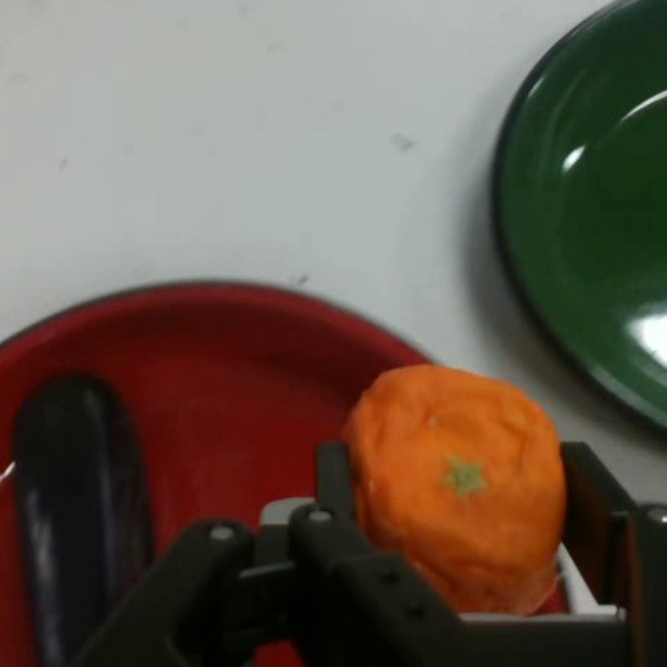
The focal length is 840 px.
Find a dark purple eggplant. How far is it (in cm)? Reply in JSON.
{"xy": [82, 514], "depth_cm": 27.3}
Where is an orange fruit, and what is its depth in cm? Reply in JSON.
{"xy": [457, 480], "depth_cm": 15.7}
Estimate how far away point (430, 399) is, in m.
0.17
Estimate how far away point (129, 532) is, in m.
0.28
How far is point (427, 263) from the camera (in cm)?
34.3
